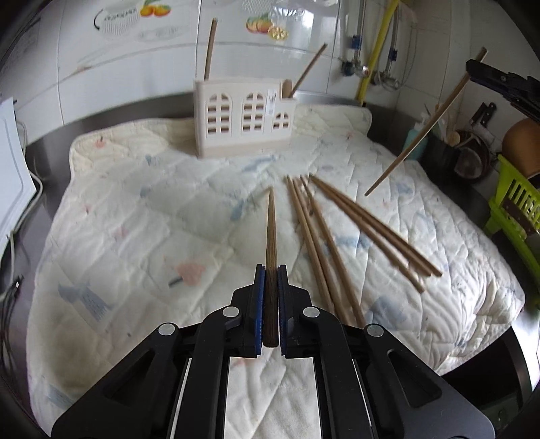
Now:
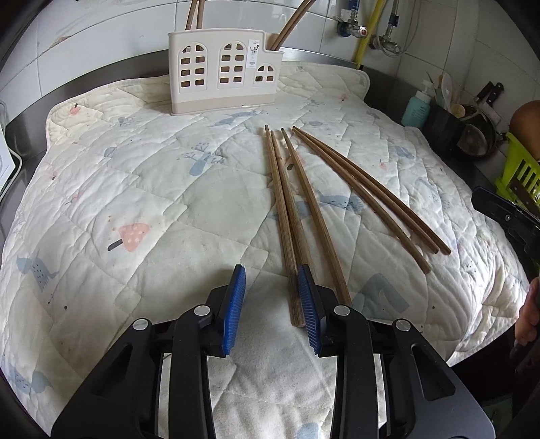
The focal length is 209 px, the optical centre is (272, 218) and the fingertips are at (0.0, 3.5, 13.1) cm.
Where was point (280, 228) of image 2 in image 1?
[310, 266]
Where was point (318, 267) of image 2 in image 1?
[339, 295]
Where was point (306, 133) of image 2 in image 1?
[321, 179]
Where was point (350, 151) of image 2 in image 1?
[358, 193]
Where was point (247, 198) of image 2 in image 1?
[282, 241]
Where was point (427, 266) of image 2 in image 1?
[421, 287]
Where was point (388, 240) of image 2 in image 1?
[390, 269]
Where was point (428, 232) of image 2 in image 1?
[422, 260]
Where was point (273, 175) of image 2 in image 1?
[301, 221]
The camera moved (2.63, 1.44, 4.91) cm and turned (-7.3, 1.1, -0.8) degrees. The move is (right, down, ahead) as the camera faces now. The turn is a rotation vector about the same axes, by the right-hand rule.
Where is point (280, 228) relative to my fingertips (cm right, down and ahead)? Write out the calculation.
In image 1: (310, 266)
Lens distortion: small
Without the rotation = (310, 266) rotated by (7.3, -1.1, 0.8) degrees = (305, 239)
Disparity in x = 305 − 280 = 25 px
Pixels from centre = 305 − 272 = 33 px
Depth = (focal length × move right − pixels from centre × move ahead) ÷ disparity = (209 × 2.63 − 33 × 4.91) ÷ 25 = (549.67 − 162.03) ÷ 25 = 387.64 ÷ 25 = 15.5 cm
Right of the camera = (x − centre x) × depth ÷ focal length = (280 − 272) × 15.5 ÷ 209 = 0.6 cm
Down from the camera = (y − centre y) × depth ÷ focal length = (228 − 218) × 15.5 ÷ 209 = 0.7 cm
From the fingertips = (right, down, depth) − fingertips = (0.6, 0.7, 15.5) − (0.0, 3.5, 13.1) = (0.6, -2.8, 2.4) cm
Between the fingers? no
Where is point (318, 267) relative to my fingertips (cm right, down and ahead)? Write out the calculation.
In image 1: (339, 295)
Lens distortion: too large to triangulate
Depth ≈ 13.8 cm
Right of the camera ≈ 3.2 cm
Down from the camera ≈ 3.4 cm
From the fingertips = (right, down, depth) − fingertips = (3.2, 3.4, 13.8) − (0.0, 3.5, 13.1) = (3.2, -0.1, 0.7) cm
Between the fingers? maybe
